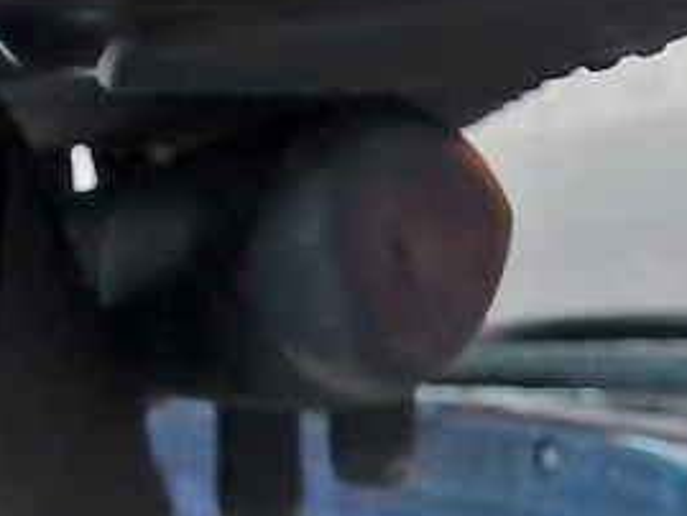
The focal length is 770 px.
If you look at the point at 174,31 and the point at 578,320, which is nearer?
the point at 174,31

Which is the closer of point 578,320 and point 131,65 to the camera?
point 131,65

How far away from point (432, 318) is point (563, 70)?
2.5 cm

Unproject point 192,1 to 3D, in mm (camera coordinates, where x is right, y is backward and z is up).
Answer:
(-10, -54, 17)

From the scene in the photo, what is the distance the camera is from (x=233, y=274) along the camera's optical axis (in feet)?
0.254

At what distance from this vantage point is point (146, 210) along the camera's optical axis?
0.277 ft

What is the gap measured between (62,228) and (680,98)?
851mm

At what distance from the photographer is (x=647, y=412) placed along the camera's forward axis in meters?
0.375

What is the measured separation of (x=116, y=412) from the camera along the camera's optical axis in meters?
0.073

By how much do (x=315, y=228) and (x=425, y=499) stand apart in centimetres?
25.5

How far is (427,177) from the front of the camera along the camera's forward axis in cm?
8.2

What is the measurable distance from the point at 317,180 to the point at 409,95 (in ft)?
0.039

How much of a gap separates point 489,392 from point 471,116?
0.303m

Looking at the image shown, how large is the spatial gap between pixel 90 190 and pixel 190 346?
0.023 metres

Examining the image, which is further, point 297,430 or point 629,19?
point 297,430

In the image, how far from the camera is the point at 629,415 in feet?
1.278

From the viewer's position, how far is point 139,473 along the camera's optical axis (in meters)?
0.075

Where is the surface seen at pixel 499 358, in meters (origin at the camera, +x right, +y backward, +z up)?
(0.070, -0.383, -0.048)

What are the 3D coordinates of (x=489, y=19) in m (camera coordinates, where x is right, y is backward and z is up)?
(0.009, -0.063, 0.016)

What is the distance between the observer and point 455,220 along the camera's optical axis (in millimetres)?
83

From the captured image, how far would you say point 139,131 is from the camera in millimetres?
85

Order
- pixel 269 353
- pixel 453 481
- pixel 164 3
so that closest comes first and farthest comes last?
pixel 164 3, pixel 269 353, pixel 453 481

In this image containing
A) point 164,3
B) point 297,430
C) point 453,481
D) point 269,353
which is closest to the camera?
point 164,3
